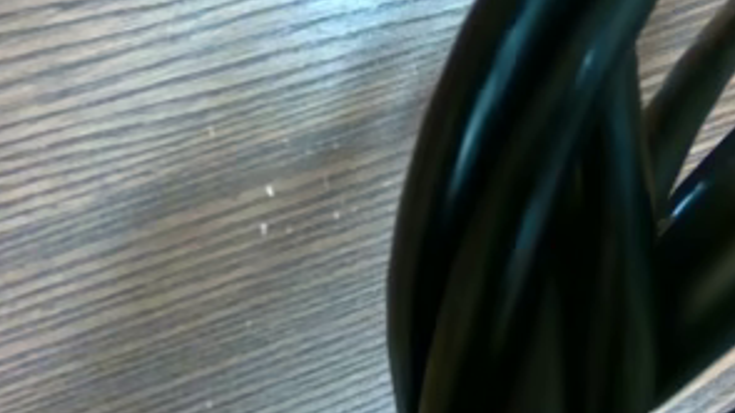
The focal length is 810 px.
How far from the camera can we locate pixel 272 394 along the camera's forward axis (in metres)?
0.244

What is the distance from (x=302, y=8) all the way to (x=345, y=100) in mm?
28

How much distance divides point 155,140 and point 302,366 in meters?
0.076

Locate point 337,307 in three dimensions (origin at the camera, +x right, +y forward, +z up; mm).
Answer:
(-7, 242, -29)

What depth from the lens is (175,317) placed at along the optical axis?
0.788ft

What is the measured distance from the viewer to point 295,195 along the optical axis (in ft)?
0.781

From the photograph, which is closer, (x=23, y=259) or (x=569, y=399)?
(x=569, y=399)

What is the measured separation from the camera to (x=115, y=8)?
0.230 metres

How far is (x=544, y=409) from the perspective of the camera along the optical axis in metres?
0.061

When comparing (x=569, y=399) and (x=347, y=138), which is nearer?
(x=569, y=399)

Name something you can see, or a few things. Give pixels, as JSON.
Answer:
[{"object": "cables", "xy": [716, 187]}]

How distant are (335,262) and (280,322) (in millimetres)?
23

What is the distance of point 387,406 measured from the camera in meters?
0.246

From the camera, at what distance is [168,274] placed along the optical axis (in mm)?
239

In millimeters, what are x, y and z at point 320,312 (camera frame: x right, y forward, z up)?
(-12, 242, -30)

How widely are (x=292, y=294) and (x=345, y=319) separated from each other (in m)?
0.017

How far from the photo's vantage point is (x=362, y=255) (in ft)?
0.791
